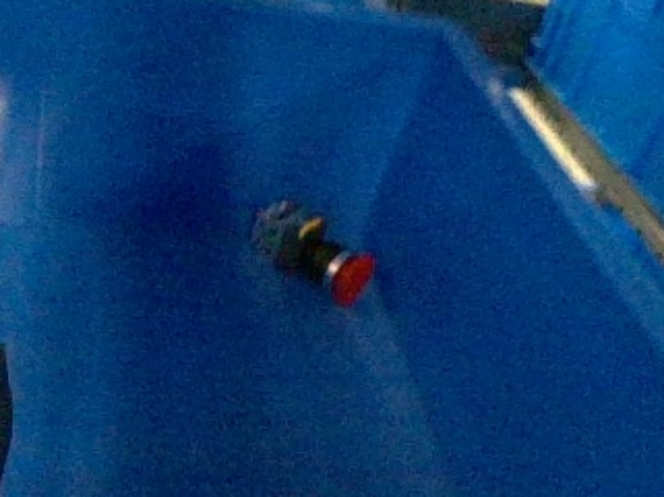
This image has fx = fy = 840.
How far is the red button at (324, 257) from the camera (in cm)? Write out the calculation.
True size ≈ 8.5 cm
Edge pixels: (256, 215), (367, 283)
Apparent size = √((367 - 256)² + (283 - 215)²) = 130 px
Depth = focal length · true size / apparent size = 840 · 8.5 / 130 = 54.9 cm
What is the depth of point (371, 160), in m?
0.55
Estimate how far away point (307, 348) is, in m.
0.51
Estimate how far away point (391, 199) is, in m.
0.54
